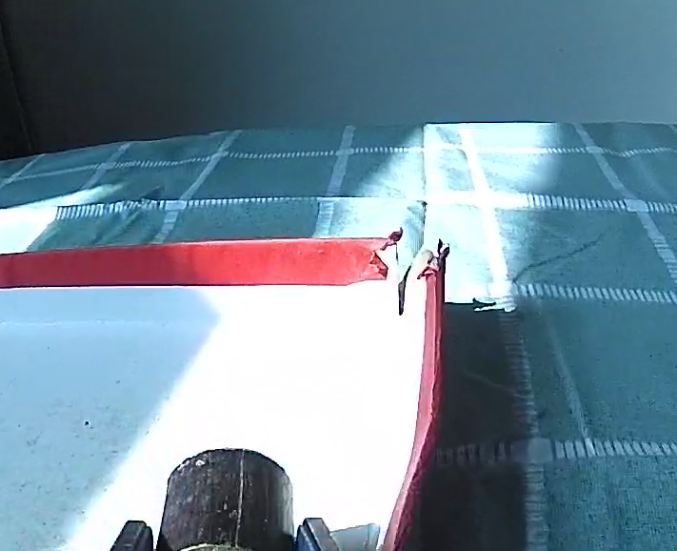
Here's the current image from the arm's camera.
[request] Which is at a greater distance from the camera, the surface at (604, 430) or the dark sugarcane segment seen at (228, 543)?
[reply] surface at (604, 430)
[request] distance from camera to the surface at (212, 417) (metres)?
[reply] 0.241
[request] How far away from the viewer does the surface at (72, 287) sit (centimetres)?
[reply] 30.3
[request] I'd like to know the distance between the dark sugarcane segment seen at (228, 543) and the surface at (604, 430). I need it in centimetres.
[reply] 15.0
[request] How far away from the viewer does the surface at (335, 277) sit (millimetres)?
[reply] 286
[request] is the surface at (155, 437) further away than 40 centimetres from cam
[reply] No.
